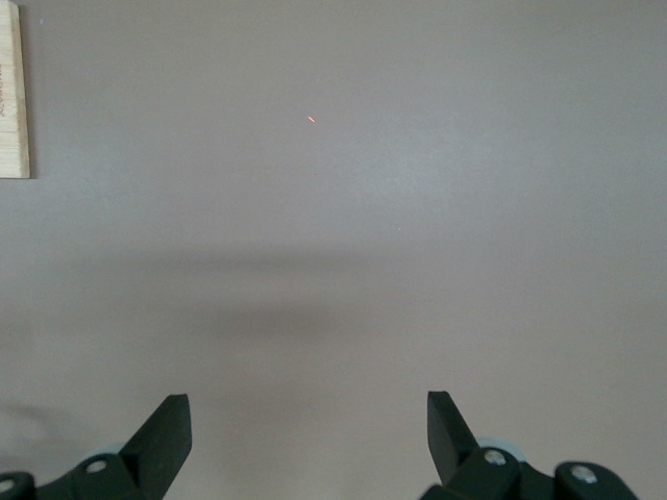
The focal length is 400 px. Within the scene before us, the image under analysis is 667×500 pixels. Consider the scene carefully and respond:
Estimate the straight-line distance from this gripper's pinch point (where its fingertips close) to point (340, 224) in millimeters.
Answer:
421

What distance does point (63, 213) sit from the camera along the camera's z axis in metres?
0.59

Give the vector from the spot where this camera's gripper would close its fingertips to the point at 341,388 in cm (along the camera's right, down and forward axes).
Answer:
(1.9, 14.3, 43.5)

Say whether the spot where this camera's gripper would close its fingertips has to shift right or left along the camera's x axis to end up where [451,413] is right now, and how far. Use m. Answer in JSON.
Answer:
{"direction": "right", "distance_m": 0.048}

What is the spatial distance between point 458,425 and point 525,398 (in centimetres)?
54.9

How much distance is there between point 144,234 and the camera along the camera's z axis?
23.16 inches

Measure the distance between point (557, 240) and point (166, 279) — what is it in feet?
1.85

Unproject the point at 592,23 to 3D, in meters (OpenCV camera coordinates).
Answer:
(0.338, -0.301, 0.527)

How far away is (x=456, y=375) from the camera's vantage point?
58.8 cm

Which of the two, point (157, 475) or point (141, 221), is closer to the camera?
point (157, 475)

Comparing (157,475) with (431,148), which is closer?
(157,475)

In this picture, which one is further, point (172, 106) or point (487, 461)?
point (172, 106)

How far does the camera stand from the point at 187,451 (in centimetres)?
14.9

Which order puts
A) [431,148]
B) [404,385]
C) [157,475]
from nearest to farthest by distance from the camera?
[157,475], [431,148], [404,385]

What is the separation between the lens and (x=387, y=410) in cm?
59.9

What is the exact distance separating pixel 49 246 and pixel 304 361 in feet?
1.37

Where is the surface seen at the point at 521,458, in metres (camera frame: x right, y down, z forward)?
(0.277, 0.310, 0.597)

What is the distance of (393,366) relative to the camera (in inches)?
23.28

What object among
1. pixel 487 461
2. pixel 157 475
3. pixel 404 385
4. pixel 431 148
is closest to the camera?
pixel 487 461

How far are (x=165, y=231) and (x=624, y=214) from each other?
2.130 feet

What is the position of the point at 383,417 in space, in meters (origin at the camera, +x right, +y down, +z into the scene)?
(0.070, 0.248, 0.601)

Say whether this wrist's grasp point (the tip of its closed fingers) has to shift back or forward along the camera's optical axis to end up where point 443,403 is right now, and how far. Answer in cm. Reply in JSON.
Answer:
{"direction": "back", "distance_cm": 2.9}

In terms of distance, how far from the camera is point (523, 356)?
58.1cm

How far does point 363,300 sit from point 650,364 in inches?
16.61

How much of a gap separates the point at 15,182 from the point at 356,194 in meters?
0.50

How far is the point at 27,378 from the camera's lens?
62.2cm

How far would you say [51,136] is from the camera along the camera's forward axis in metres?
0.58
